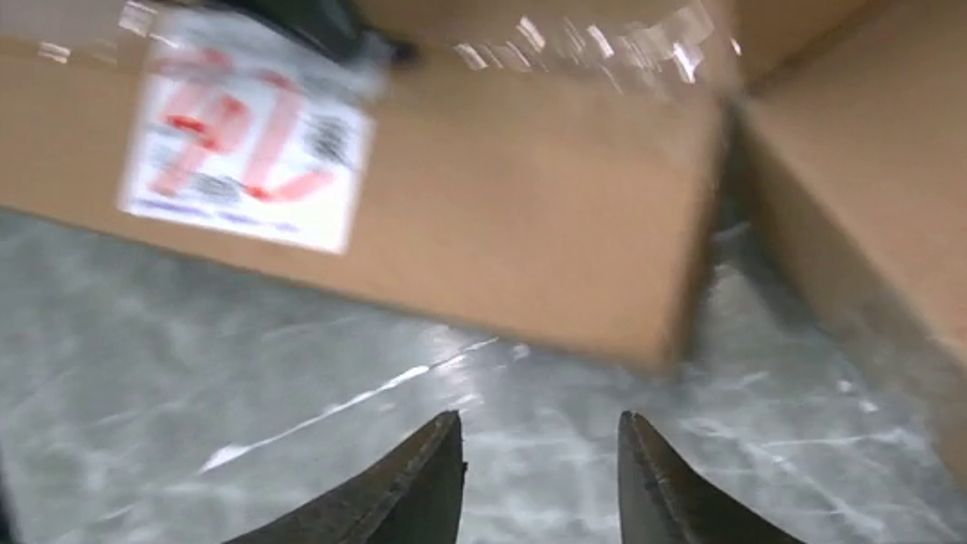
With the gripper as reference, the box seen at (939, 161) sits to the right.
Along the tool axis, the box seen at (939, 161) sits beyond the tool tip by 5.1 centimeters.
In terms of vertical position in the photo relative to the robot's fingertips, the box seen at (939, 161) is further up.
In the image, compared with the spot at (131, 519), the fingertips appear higher.
